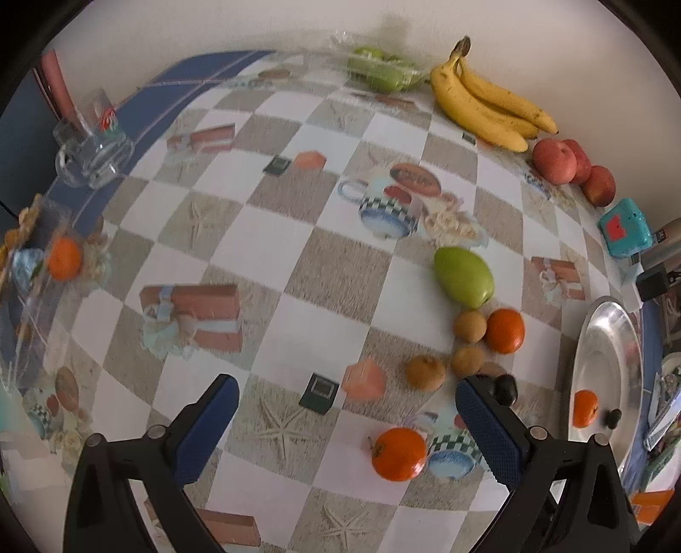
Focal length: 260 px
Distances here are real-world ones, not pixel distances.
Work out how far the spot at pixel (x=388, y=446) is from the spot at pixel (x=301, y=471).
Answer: 0.064 meters.
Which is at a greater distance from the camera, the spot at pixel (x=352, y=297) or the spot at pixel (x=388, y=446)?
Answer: The spot at pixel (x=352, y=297).
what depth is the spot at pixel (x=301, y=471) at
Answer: 0.148 meters.
